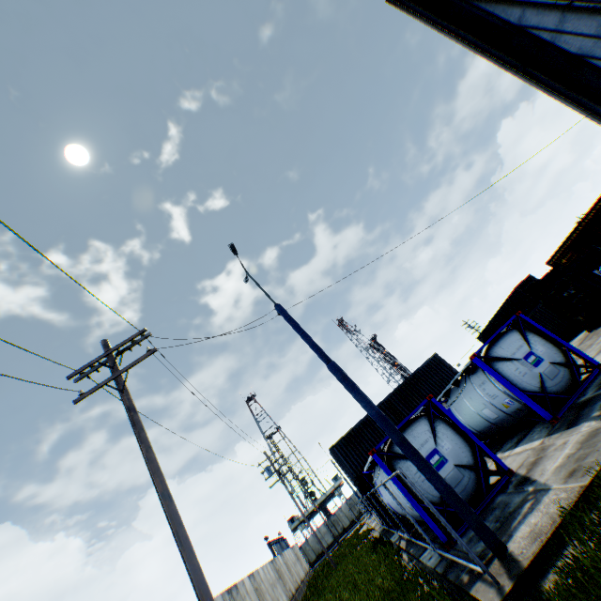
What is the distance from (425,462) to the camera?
6754 millimetres

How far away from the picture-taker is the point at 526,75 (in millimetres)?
7785

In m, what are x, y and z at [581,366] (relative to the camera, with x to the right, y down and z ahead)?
(9.80, 2.31, 10.47)

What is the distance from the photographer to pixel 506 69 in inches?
316

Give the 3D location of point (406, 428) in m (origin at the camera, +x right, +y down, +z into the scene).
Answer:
(3.58, 4.34, 10.18)

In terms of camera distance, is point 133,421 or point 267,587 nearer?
point 133,421

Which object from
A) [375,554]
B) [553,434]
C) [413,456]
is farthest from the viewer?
[375,554]

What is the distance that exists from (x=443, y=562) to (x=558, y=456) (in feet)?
12.9

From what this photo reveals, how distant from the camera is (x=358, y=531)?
119ft

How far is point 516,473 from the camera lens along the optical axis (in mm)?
8633

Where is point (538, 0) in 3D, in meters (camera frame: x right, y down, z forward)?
(5.64, -7.11, 7.12)

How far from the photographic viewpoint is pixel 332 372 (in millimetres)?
8266

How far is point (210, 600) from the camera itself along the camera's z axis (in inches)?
213

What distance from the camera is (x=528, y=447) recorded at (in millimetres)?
9734

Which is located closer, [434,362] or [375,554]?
[375,554]

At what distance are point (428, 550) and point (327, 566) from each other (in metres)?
24.7

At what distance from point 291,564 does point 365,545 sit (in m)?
15.0

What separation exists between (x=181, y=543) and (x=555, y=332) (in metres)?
27.9

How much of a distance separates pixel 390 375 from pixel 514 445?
2454 inches

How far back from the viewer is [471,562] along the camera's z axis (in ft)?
21.2

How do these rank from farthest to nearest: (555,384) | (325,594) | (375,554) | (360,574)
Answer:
(325,594), (375,554), (360,574), (555,384)

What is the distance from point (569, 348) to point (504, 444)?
4.71 meters

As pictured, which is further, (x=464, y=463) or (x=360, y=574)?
(x=360, y=574)
